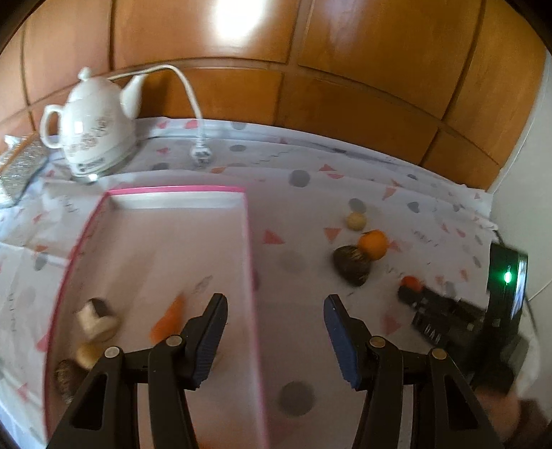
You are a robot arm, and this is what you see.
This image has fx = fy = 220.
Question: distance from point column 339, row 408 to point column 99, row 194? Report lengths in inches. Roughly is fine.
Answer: 15

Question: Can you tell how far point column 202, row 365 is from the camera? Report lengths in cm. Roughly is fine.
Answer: 7

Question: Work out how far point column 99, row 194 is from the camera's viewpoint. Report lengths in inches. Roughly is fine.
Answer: 9

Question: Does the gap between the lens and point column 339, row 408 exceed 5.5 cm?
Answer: yes

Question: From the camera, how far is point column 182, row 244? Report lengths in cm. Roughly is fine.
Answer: 22

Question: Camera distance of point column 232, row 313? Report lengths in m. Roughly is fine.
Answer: 0.18

